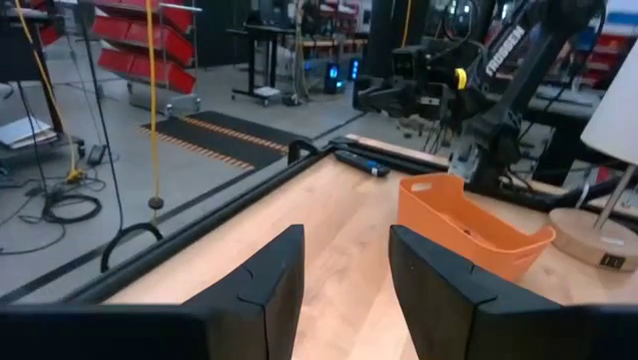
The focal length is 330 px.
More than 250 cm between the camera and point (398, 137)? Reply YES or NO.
YES

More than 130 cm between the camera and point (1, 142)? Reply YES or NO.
YES

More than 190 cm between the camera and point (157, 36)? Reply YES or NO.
YES

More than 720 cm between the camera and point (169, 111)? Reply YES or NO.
NO

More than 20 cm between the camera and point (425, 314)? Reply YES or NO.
NO

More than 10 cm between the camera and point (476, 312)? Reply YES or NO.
NO

